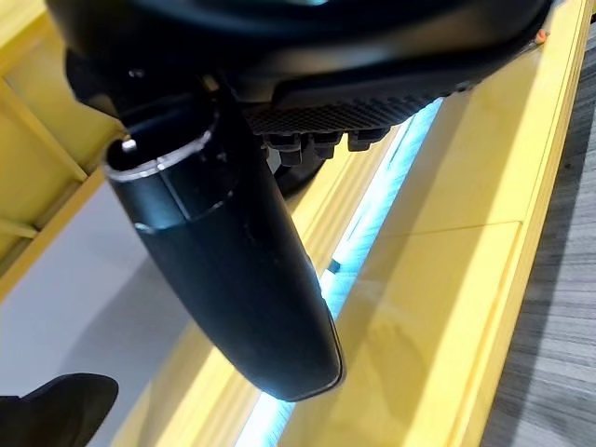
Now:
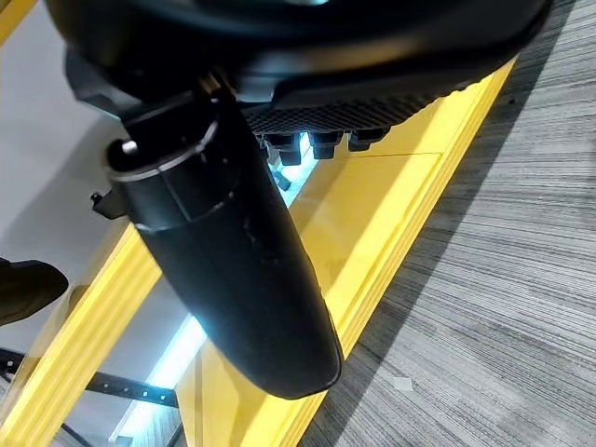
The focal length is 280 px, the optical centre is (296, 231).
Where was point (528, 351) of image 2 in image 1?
out of view
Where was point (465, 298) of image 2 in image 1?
[590, 381]
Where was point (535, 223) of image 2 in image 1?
out of view
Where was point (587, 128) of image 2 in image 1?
out of view
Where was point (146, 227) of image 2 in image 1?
on the gripper
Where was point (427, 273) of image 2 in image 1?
[532, 354]
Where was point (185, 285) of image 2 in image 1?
on the gripper
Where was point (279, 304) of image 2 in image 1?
on the gripper
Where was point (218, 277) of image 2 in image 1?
on the gripper
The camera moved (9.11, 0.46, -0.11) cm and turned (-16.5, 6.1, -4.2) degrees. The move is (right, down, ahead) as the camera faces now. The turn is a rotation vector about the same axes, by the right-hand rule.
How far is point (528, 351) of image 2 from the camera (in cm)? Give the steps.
Same point in image 1: out of view, so can't triangulate
Estimated depth ≈ 48.6 cm
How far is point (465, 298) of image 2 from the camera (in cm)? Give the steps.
Same point in image 1: (590, 381)
Lens distortion: too large to triangulate
Estimated depth ≈ 60.0 cm
